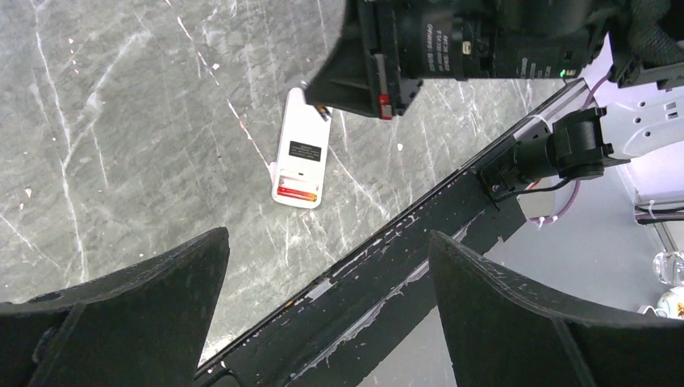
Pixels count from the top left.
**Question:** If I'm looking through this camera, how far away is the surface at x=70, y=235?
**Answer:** 0.298 meters

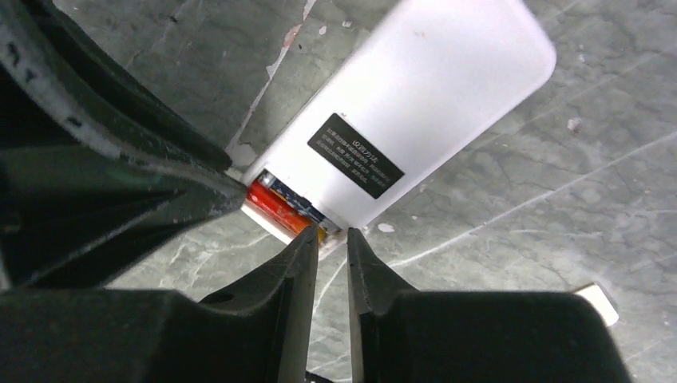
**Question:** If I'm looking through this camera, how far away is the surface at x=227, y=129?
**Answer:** 0.151 meters

